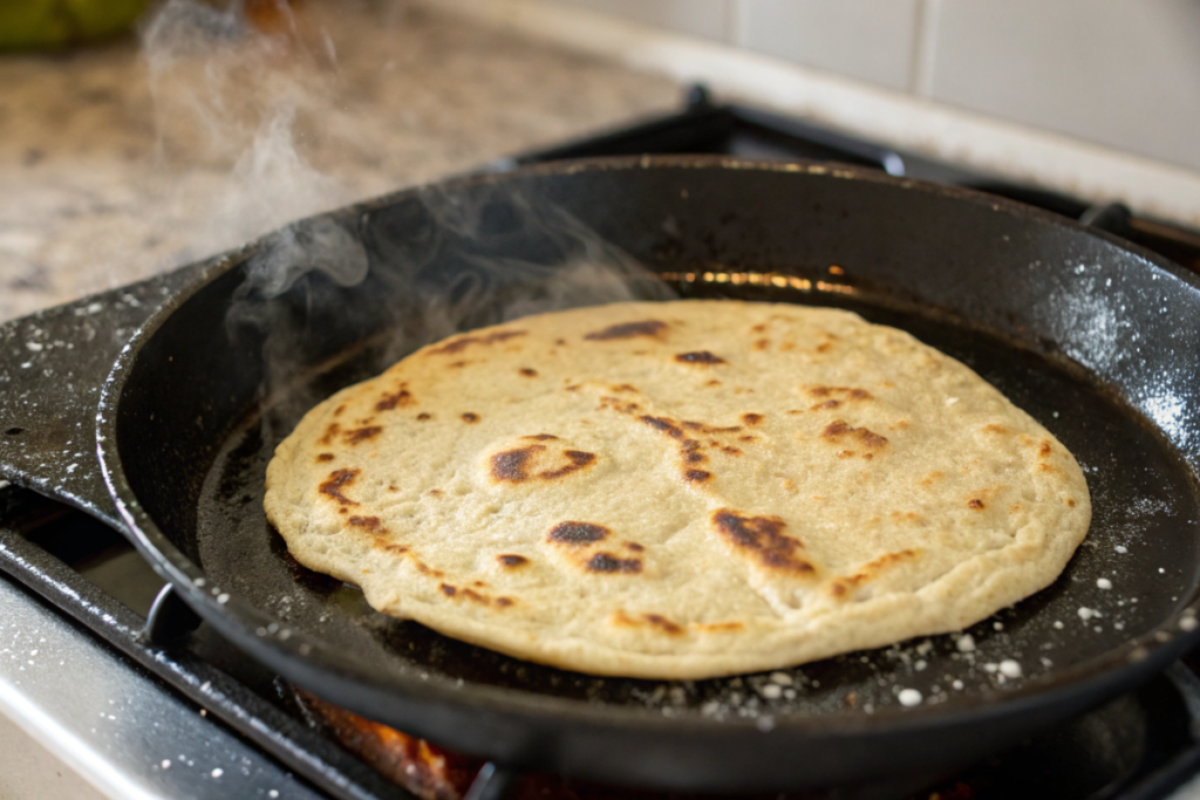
### Compute the real length of the flatbread. No need to be exact. Spell it out.
nineteen centimetres

